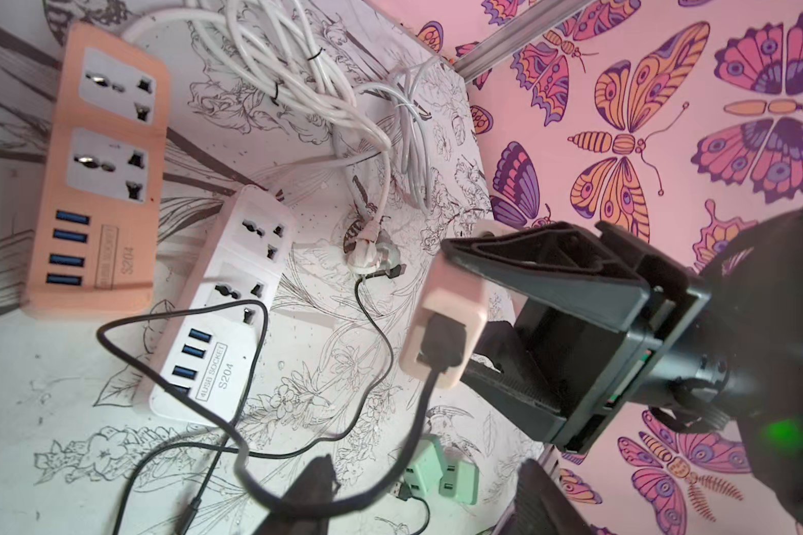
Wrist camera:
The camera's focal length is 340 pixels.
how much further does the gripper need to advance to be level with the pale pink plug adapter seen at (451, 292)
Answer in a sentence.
The axial distance from the jaws to the pale pink plug adapter seen at (451, 292) is 4.8 centimeters.
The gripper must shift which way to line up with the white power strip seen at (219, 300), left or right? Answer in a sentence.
Relative to my fingers, the white power strip seen at (219, 300) is on my left.
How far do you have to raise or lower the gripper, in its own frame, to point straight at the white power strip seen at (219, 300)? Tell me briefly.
It's 2.5 centimeters down in the gripper's frame.
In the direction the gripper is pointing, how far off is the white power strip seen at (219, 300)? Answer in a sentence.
For the fingertips to be even with the white power strip seen at (219, 300), the arm must advance 13.7 centimeters.
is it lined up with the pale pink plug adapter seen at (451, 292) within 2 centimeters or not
No.
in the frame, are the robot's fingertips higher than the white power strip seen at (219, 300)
No.
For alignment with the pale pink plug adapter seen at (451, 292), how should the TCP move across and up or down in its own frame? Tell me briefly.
Go 0.9 centimeters to the right and 2.9 centimeters up.
